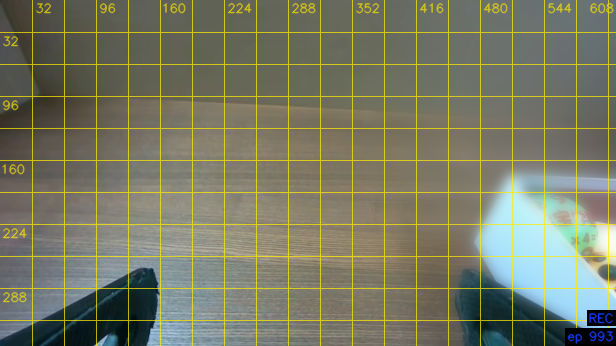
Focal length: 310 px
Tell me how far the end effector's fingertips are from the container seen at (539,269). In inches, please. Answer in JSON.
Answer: {"answer_in": 9.3}
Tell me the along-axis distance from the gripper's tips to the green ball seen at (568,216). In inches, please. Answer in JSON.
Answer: {"answer_in": 5.7}
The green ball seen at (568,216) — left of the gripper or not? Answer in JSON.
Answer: {"answer": false}
